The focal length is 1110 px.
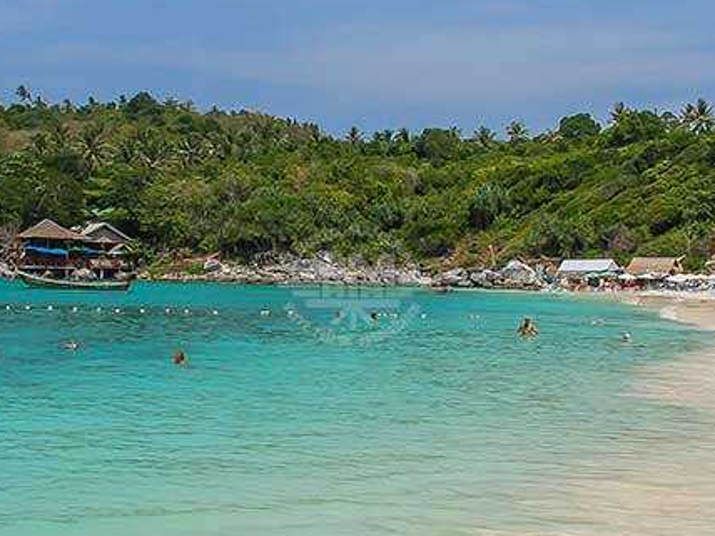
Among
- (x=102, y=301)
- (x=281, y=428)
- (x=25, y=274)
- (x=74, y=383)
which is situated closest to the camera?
(x=281, y=428)

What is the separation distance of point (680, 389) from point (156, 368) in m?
10.7

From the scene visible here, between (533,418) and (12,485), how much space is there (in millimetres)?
7007

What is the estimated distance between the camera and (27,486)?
33.4 ft

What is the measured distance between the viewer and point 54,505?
9362 mm

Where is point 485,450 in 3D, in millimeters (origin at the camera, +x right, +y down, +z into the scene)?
(1392, 1987, 12036)

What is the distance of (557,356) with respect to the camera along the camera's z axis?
82.8 ft

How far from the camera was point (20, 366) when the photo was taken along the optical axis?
76.5 ft

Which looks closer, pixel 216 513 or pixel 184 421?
pixel 216 513

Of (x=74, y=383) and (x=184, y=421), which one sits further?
(x=74, y=383)

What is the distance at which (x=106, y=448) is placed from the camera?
12.5 metres

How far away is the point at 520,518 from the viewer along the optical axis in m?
8.57

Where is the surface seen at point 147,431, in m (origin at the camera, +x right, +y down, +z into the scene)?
(-2.62, 2.05, 13.77)

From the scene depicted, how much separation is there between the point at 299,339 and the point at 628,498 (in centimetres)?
2337

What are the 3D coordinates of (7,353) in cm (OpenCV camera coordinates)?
(-848, 207, 2672)

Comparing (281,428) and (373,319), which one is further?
(373,319)

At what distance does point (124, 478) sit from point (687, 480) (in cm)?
524

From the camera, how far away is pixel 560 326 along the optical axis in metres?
37.8

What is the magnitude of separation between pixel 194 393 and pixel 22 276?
189ft

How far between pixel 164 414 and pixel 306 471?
5.14 m

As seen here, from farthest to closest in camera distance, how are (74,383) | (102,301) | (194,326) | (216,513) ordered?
(102,301) → (194,326) → (74,383) → (216,513)

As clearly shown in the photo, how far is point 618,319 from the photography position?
41537 mm

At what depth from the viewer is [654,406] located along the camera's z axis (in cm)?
1541
